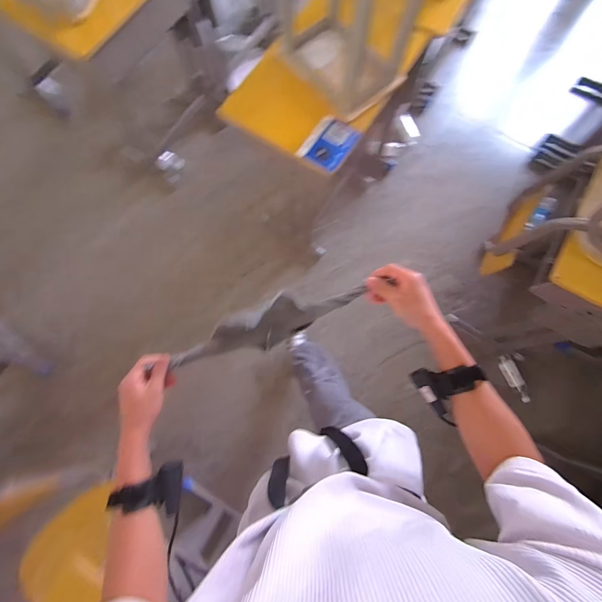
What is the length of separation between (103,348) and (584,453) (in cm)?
217.6

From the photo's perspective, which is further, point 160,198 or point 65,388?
point 160,198

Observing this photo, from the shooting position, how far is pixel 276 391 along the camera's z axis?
151.1 centimetres

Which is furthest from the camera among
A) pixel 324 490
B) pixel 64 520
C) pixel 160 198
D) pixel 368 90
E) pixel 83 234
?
pixel 160 198

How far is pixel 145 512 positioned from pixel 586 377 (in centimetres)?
167.5

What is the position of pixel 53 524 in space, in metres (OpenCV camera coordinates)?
(-0.835, 0.754, 1.077)

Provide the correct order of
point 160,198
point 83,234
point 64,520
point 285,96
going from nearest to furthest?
point 285,96 → point 64,520 → point 83,234 → point 160,198

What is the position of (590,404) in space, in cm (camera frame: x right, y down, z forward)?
(120.6, 43.0, 132.9)

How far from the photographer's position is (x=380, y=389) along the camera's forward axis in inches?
59.67

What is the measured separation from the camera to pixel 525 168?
68.34 inches

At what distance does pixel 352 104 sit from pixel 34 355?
163.5 centimetres

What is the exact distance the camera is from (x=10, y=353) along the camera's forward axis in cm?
136.4

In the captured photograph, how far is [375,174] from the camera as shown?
164.3 centimetres

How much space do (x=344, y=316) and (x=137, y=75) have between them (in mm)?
1399

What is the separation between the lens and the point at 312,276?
158.7 cm

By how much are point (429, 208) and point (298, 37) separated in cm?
98.5

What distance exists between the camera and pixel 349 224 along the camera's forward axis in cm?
165.5

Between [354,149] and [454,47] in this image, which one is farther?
[454,47]

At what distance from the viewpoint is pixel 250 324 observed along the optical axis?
49.0cm

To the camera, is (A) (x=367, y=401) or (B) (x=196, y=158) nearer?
(A) (x=367, y=401)

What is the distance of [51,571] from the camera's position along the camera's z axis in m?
1.05

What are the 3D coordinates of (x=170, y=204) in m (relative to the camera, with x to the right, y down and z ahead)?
(-0.696, -0.514, 1.699)

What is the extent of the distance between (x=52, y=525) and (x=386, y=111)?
6.813 ft
